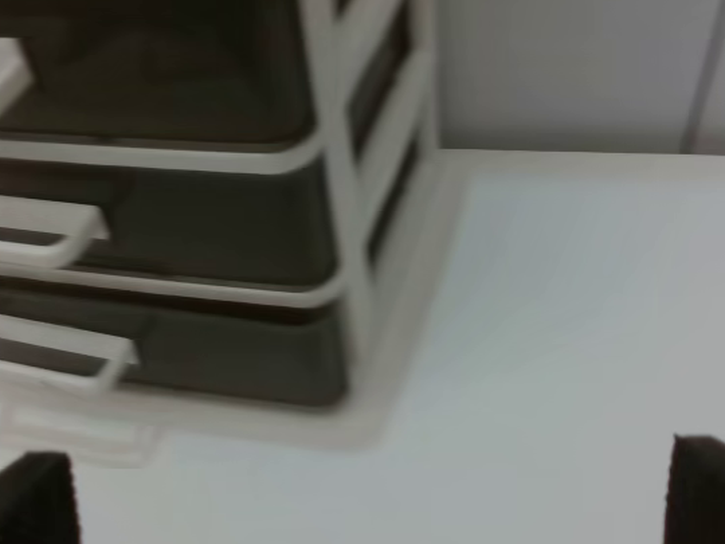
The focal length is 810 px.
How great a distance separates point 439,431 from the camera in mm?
452

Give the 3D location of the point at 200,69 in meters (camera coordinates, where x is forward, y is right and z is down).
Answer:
(0.312, -0.062, -0.078)

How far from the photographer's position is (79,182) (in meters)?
0.370

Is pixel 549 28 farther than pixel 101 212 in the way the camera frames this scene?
Yes

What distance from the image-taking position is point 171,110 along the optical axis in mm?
329

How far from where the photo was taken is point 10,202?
388 mm

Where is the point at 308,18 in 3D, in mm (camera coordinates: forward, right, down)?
(306, -20, -95)

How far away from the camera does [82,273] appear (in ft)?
1.353

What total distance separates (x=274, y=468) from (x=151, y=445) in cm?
7.6

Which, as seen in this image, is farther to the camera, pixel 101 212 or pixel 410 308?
pixel 410 308

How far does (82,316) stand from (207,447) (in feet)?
0.334

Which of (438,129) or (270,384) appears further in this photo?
(438,129)

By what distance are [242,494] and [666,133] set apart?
39.0 cm

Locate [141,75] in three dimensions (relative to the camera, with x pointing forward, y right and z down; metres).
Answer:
(0.320, -0.087, -0.077)

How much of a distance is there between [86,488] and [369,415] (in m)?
0.164

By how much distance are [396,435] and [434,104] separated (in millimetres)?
247

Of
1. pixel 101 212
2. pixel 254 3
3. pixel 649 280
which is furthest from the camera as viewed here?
pixel 649 280

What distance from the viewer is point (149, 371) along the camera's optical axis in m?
0.469

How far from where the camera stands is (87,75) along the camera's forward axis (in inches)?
12.84

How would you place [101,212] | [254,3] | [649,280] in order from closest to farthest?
[254,3]
[101,212]
[649,280]

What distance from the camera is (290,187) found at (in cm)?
34.5

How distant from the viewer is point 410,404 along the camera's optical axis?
46.4 centimetres

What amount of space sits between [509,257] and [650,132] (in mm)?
157
